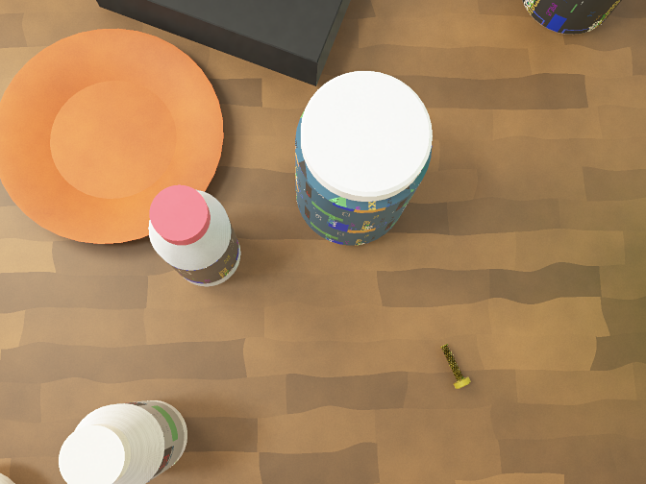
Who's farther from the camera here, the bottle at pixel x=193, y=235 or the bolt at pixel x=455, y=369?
bolt
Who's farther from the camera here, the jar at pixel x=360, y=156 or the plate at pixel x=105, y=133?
plate
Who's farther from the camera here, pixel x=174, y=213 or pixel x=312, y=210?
pixel x=312, y=210
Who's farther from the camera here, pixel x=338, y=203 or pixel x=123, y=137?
pixel x=123, y=137
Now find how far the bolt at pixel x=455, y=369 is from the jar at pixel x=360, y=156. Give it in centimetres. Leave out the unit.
17.9
